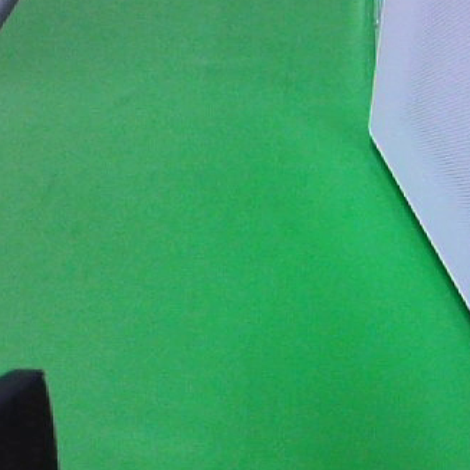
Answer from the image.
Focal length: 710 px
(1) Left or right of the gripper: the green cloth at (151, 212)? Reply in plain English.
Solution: For alignment with the green cloth at (151, 212), the direction of travel is left.
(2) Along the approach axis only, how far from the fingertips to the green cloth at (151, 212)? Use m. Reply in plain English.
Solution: In the pointing direction, the distance still to close between the jaws and the green cloth at (151, 212) is 0.372 metres.
